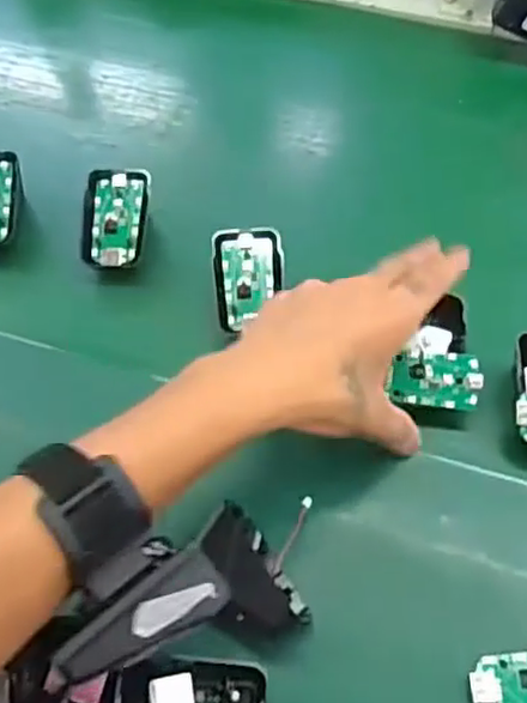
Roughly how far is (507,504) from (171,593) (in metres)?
0.207

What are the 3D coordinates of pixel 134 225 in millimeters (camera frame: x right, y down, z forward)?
(-87, -85, 510)

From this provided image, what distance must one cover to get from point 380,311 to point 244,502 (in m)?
0.130

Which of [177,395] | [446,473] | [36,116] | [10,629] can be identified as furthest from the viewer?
[36,116]

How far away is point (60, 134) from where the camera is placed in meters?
0.615

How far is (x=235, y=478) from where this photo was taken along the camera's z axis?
42.2 cm

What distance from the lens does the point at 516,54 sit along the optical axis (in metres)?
0.620

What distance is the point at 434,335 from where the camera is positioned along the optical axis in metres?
0.461

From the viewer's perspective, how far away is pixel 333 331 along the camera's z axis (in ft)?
1.217

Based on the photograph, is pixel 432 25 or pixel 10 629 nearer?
pixel 10 629

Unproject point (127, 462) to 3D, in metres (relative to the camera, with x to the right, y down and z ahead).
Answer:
(-0.054, 0.044, 0.310)

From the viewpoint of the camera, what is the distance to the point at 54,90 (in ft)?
2.064

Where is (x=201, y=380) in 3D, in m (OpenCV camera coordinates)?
(-0.027, 0.012, 0.342)

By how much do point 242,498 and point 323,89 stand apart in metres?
0.423

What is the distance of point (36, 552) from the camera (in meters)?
0.300

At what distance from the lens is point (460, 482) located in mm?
433

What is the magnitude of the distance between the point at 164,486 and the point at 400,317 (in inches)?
5.91

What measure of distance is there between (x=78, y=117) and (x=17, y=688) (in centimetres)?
43.3

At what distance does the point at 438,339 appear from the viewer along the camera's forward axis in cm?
45.9

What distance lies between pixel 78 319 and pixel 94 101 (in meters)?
0.184

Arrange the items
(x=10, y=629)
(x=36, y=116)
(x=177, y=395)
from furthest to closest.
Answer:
(x=36, y=116) > (x=177, y=395) > (x=10, y=629)

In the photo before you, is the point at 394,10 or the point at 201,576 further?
the point at 394,10

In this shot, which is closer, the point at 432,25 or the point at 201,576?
the point at 201,576
